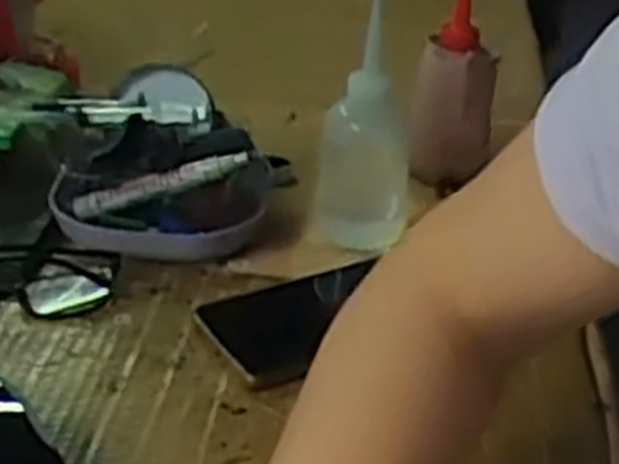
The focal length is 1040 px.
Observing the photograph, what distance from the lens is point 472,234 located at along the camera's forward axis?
406 millimetres

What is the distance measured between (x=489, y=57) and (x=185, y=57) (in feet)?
1.388

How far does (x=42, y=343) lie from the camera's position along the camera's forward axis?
24.21 inches

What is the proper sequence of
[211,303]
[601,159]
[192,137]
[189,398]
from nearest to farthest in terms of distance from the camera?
1. [601,159]
2. [189,398]
3. [211,303]
4. [192,137]

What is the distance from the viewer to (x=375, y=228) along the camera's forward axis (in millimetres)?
739

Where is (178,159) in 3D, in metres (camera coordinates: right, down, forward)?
(-0.083, -0.046, 0.684)

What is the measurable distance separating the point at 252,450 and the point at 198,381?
65 millimetres

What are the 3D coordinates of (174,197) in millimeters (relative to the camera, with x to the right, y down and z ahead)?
(-87, -22, 689)

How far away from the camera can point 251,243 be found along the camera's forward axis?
70.8cm

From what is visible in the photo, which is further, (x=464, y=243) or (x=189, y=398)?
(x=189, y=398)

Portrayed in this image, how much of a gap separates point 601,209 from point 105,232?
0.403 m

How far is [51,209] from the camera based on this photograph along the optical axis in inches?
27.21

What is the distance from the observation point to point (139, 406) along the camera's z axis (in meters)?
0.569

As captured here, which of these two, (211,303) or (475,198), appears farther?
(211,303)

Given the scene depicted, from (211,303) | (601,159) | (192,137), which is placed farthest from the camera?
(192,137)

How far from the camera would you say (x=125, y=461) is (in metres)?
0.532

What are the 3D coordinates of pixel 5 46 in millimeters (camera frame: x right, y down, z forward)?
(-279, -170, 1007)

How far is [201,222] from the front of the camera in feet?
2.248

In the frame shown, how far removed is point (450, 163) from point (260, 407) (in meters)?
0.332

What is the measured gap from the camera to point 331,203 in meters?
0.749

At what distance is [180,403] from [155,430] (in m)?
0.024

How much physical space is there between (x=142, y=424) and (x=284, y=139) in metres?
0.380

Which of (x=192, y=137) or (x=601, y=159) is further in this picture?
(x=192, y=137)
